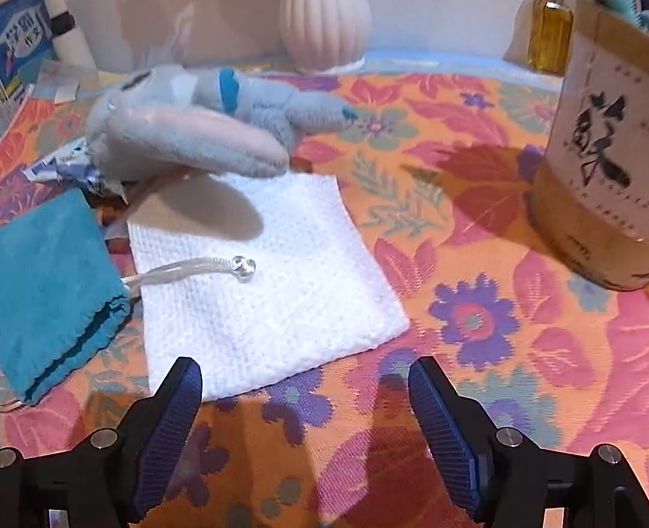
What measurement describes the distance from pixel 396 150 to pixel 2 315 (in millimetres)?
250

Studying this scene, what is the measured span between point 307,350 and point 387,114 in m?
0.203

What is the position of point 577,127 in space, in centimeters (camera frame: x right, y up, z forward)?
(11.2, 5.9, 12.7)

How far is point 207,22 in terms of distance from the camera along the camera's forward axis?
392mm

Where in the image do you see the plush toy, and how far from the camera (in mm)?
(190, 124), 105 mm

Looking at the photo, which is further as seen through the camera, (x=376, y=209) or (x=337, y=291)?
(x=376, y=209)

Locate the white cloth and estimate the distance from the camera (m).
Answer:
[265,280], 0.142 m

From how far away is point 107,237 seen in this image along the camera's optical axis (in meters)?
0.195

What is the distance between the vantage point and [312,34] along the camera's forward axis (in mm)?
294

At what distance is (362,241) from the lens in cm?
18.1

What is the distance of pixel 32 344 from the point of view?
127mm

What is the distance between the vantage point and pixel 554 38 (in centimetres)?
31.5

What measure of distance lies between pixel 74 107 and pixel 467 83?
43.7 cm

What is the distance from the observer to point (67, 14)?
0.320 metres

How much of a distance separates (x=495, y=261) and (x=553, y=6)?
1.197 ft

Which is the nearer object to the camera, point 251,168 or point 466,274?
point 251,168

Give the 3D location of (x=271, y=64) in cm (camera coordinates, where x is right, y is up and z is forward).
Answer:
(-5.9, 23.4, 38.6)

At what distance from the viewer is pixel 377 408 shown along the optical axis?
0.127m
